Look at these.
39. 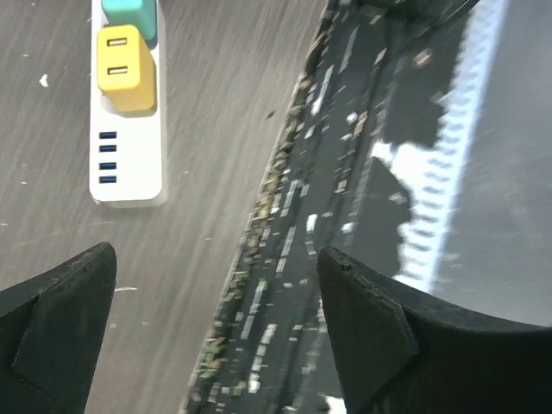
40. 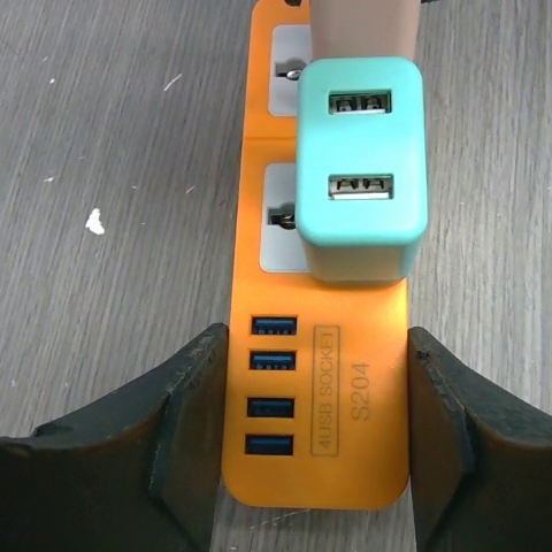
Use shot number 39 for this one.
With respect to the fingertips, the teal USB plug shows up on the left side of the frame.
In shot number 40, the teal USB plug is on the right.
